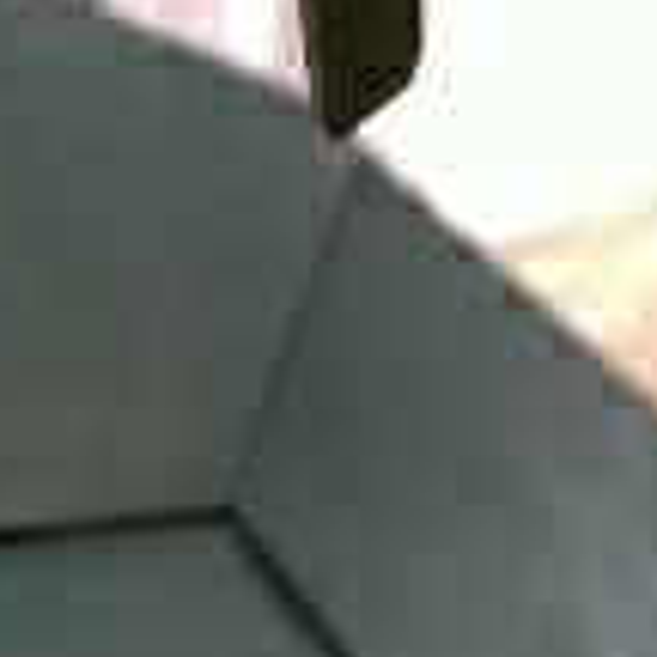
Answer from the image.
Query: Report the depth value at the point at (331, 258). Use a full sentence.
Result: The point at (331, 258) appears at a camera distance of 0.633 meters.
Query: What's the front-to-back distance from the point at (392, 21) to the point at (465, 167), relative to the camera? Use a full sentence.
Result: The depth of the point at (465, 167) exceeds that of the point at (392, 21) by 0.545 meters.
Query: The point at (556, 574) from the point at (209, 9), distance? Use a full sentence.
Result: The 3D distance between the point at (556, 574) and the point at (209, 9) comes to 0.593 meters.
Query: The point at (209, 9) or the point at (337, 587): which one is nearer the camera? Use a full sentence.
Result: Between the point at (209, 9) and the point at (337, 587), the one that comes first in depth is the point at (337, 587).
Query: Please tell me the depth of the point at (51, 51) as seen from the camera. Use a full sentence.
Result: In camera coordinates, the point at (51, 51) has a depth of 0.518 meters.
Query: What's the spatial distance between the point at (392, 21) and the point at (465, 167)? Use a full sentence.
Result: The real-world distance between the point at (392, 21) and the point at (465, 167) is approximately 0.555 meters.
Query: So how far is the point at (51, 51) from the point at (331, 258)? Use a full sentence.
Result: A string stretched from the point at (51, 51) to the point at (331, 258) would measure 0.194 meters.
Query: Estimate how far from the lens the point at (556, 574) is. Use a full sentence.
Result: The point at (556, 574) has a depth from the camera of 0.486 meters.
